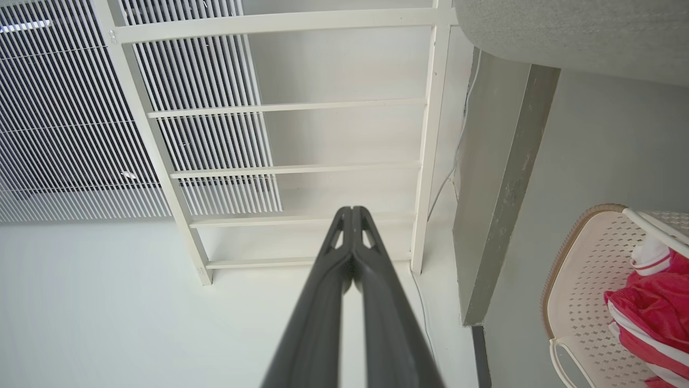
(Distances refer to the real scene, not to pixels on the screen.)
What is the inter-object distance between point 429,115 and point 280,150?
550 mm

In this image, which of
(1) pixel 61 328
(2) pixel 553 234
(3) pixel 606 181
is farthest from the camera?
(1) pixel 61 328

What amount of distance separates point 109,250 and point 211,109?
811 mm

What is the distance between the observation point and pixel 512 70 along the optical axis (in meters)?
0.605

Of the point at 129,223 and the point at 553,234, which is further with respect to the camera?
the point at 129,223

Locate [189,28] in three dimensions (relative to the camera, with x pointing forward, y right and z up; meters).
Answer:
(0.626, -0.378, 0.392)

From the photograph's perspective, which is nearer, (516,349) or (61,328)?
(516,349)

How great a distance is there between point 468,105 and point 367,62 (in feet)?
1.148

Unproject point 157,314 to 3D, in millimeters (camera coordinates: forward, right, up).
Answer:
(954, -699, -464)

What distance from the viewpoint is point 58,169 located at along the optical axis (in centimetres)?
93.5

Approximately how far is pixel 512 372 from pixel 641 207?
2.097 ft

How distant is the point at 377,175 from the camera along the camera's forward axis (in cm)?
103.8

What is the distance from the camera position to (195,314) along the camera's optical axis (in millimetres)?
951

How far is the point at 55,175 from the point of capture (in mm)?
949

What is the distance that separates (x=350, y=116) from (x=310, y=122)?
144mm

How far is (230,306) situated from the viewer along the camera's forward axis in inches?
37.71

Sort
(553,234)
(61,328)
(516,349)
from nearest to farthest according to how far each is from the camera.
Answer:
1. (553,234)
2. (516,349)
3. (61,328)

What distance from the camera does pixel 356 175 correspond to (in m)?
1.043

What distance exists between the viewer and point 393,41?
0.828 meters

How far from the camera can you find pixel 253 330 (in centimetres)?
93.2

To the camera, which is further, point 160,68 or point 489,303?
point 489,303

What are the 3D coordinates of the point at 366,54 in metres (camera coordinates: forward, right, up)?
(0.844, 0.068, 0.436)

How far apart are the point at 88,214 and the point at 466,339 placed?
1.566 meters
